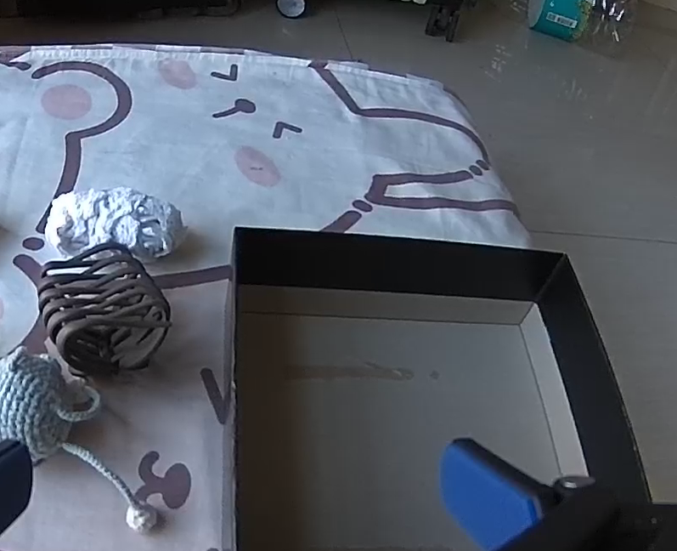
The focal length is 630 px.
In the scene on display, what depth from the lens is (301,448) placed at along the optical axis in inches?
12.53

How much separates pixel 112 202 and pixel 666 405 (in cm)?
59.4

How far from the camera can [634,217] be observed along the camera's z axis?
827 mm

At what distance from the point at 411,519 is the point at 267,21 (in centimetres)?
88.4

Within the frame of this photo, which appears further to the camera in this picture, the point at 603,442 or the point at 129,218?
the point at 129,218

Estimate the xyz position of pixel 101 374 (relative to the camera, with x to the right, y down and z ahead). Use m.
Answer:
(-0.126, 0.053, 0.320)

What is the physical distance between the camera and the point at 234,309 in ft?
0.940

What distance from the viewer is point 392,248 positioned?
0.343m

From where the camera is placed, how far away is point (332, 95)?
0.543 m

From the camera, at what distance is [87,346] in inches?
11.20

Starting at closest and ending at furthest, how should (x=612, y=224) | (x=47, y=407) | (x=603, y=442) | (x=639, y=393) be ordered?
(x=47, y=407)
(x=603, y=442)
(x=639, y=393)
(x=612, y=224)

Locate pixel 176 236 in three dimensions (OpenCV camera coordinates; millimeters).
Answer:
(-97, -23, 369)

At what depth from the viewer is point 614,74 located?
1.141m

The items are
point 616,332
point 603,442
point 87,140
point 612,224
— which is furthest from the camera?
point 612,224

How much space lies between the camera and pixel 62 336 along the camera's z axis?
0.900 feet

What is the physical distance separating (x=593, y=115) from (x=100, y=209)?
900mm

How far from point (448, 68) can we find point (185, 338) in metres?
0.787

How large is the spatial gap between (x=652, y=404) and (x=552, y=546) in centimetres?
64.0

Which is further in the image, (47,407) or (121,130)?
(121,130)

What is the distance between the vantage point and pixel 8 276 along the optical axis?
1.156 feet

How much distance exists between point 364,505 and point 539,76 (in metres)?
0.942

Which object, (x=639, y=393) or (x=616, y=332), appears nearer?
(x=639, y=393)

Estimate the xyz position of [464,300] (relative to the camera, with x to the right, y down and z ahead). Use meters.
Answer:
(0.077, 0.015, 0.383)
